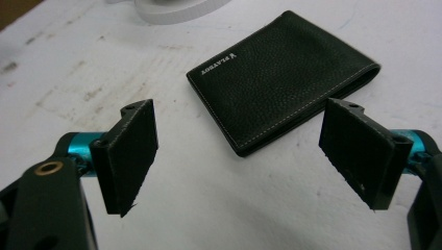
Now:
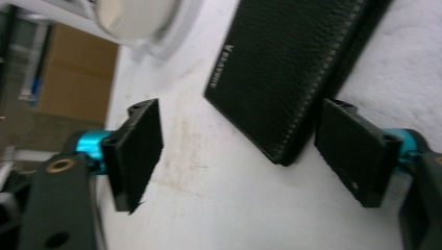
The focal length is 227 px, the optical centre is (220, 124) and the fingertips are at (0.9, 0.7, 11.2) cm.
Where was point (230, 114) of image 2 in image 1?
[211, 101]
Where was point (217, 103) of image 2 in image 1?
[200, 87]
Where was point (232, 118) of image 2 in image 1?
[212, 105]
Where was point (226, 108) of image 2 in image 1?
[209, 95]
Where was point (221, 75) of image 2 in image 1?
[214, 69]
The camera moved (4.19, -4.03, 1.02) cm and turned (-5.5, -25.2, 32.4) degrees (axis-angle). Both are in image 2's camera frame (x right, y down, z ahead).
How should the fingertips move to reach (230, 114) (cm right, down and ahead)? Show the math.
Same point in image 1: (211, 101)
Lens distortion: small
With the camera's turn undone = (211, 101) rotated by (5.5, 25.2, -32.4) degrees = (292, 57)
Shift in x = 292 - 230 = 62 px
Pixels from centre = 292 - 220 = 72 px
Depth = (focal length * move right - pixels from centre * move ahead) / shift = (227 * 4.19 - 72 * 1.02) / 62 = (951.13 - 73.44) / 62 = 877.69 / 62 = 14.2 cm
Right of the camera = (x - centre x) * depth / focal length = (230 - 220) * 14.2 / 227 = 0.6 cm
Down from the camera = (y - centre y) * depth / focal length = (114 - 124) * 14.2 / 227 = -0.6 cm
Offset = (right, down, depth) - fingertips = (0.6, -0.6, 14.2) - (0.9, 0.7, 11.2) = (-0.3, -1.3, 3.0) cm
Between the fingers? no
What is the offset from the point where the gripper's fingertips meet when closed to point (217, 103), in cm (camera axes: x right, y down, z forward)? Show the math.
Same point in image 1: (200, 87)
Lens distortion: small
With the camera's turn undone = (200, 87) rotated by (5.5, 25.2, -32.4) degrees = (273, 52)
Shift in x = 273 - 217 = 56 px
Pixels from centre = 273 - 220 = 53 px
Depth = (focal length * move right - pixels from centre * move ahead) / shift = (227 * 4.19 - 53 * 1.02) / 56 = (951.13 - 54.06) / 56 = 897.07 / 56 = 16.0 cm
Right of the camera = (x - centre x) * depth / focal length = (217 - 220) * 16.0 / 227 = -0.2 cm
Down from the camera = (y - centre y) * depth / focal length = (103 - 124) * 16.0 / 227 = -1.5 cm
Offset = (right, down, depth) - fingertips = (-0.2, -1.5, 16.0) - (0.9, 0.7, 11.2) = (-1.1, -2.2, 4.8) cm
Between the fingers? no
